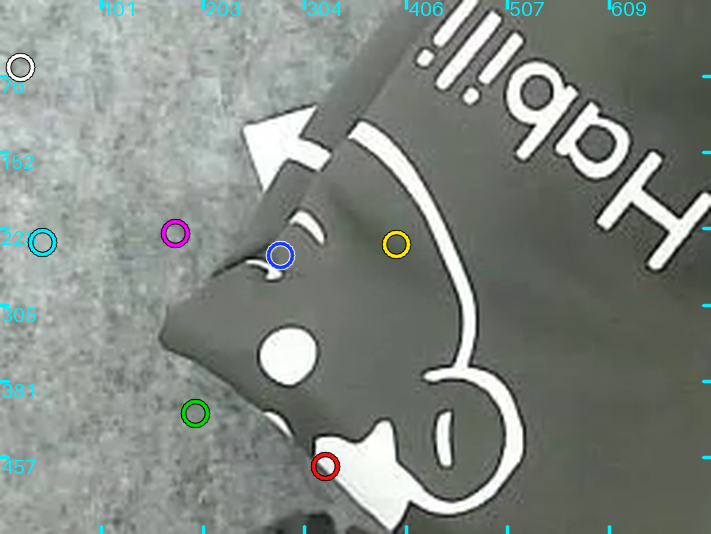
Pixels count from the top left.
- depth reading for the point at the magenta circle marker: 292 mm
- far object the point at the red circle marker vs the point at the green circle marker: the point at the green circle marker
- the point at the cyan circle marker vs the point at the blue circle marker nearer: the point at the blue circle marker
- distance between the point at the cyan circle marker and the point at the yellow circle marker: 88 mm
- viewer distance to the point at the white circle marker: 286 mm
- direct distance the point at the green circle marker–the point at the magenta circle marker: 42 mm
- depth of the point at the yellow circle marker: 247 mm
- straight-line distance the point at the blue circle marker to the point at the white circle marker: 84 mm
